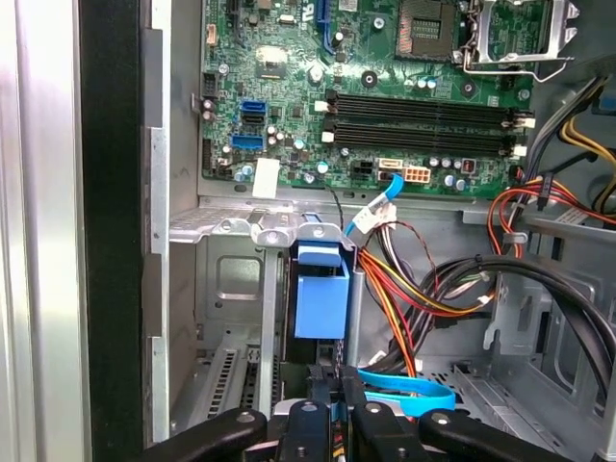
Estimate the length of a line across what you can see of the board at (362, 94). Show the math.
Physical span ≈ 24.0 cm
Opposite edges: (204, 85), (529, 104)
Span in the image = √((529 − 204)² + (104 − 85)²) = 326 px
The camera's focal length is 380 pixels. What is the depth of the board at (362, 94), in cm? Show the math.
Depth = focal length × physical span / span in the image = 380 × 24.0 / 326 = 28.0 cm
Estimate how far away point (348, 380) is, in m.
0.136
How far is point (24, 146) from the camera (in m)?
0.120
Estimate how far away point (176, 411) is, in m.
0.224
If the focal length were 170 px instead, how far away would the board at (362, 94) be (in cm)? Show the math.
Depth = focal length × physical span / span in the image = 170 × 24.0 / 326 = 12.5 cm
